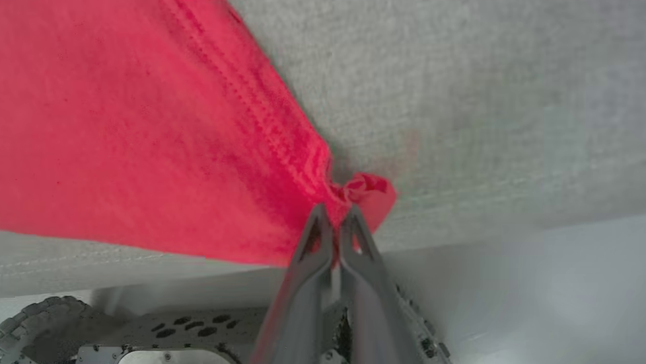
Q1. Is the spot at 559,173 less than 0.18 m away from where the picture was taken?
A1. Yes.

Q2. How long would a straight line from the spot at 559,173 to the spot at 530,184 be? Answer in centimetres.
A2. Looks like 1.0 cm.

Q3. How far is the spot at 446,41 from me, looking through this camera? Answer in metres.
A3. Somewhere near 0.104 m.

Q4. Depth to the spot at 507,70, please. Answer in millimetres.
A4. Looks like 103 mm.

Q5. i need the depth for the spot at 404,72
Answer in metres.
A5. I'd say 0.108 m.

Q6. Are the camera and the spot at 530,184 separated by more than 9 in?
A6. No.

